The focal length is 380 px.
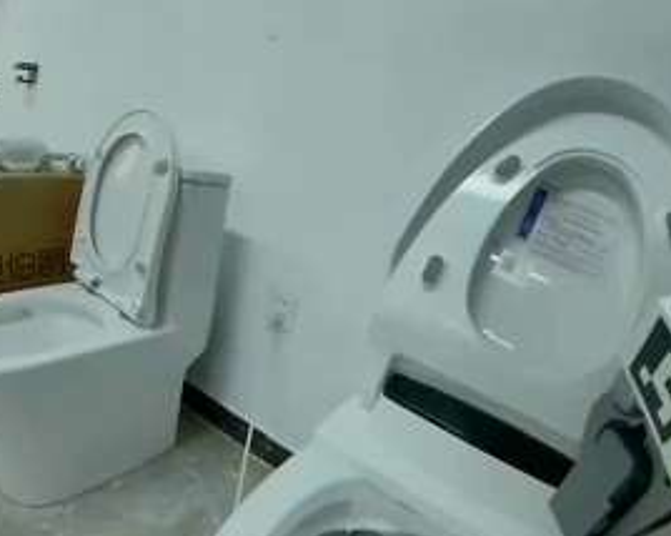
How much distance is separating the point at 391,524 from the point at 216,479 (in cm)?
56.1

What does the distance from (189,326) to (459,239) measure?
0.61 meters

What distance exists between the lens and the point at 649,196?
40.3 cm

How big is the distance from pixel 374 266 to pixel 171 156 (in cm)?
43.6

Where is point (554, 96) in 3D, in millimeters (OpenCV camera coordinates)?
(307, -258, 492)

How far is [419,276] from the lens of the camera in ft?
1.58

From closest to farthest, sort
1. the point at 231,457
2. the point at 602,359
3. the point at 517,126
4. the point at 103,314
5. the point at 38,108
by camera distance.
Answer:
the point at 602,359 < the point at 517,126 < the point at 103,314 < the point at 231,457 < the point at 38,108

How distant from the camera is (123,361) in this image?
0.69 meters

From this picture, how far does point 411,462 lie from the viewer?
0.44 meters

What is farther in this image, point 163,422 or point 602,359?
point 163,422

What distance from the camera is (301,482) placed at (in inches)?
16.24

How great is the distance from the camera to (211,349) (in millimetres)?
1006

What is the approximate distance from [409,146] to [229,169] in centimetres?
46.1

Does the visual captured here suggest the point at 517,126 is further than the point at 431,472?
Yes

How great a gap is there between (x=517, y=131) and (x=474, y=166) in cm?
8.5

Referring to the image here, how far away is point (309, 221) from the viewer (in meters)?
0.81

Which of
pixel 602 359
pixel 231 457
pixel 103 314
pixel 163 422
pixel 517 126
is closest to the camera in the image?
pixel 602 359

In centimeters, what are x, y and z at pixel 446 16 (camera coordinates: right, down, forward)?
(19.6, -46.9, 64.2)

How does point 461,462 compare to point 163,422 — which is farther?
point 163,422

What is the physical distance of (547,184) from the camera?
50.3 cm

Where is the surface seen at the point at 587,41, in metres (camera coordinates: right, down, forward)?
(0.396, -0.387, 0.523)

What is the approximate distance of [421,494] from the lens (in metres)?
0.40

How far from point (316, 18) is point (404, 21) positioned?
0.21 meters
